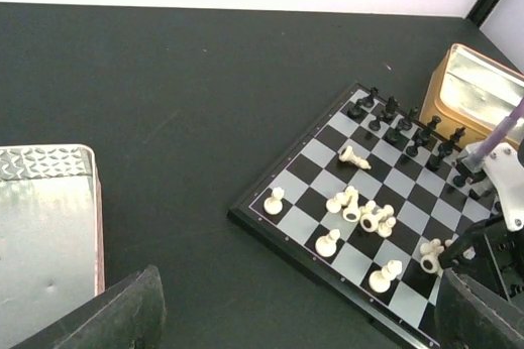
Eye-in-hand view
Checking alignment with the white pawn located at <325, 243>: does the arm go left or right?
right
How far ahead of the fingertips is the white pawn located at <325, 243>, measured along the gripper's pointing direction (meters)? Digits only.
0.228
